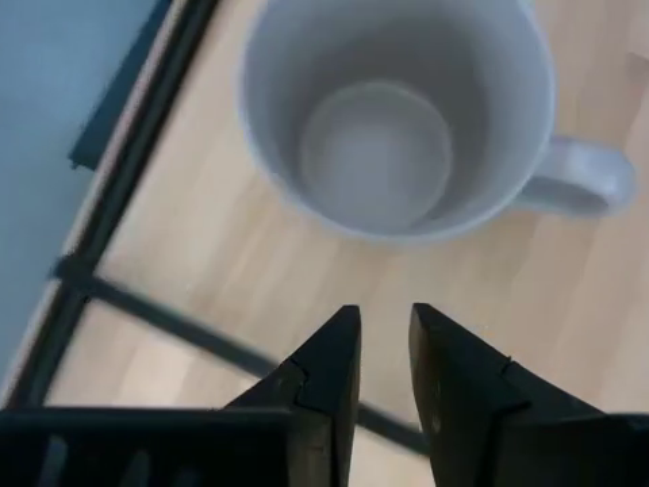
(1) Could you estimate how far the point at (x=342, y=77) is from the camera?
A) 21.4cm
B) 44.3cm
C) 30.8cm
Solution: A
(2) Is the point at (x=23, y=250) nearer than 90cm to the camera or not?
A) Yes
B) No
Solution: B
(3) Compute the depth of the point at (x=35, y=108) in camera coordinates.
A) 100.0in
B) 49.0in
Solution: B
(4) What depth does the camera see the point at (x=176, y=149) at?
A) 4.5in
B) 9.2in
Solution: B
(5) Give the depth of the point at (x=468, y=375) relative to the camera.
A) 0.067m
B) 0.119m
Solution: A
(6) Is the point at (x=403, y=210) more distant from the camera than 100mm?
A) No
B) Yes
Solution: B
